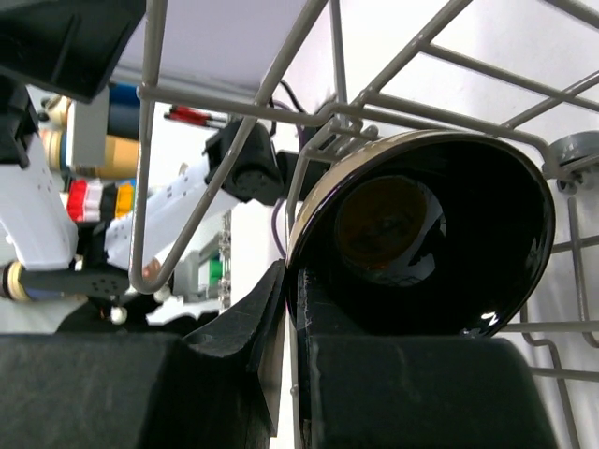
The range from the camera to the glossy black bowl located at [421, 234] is 19.6 cm.
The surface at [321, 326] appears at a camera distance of 8.1 cm.
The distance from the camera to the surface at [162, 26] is 9.2 cm.
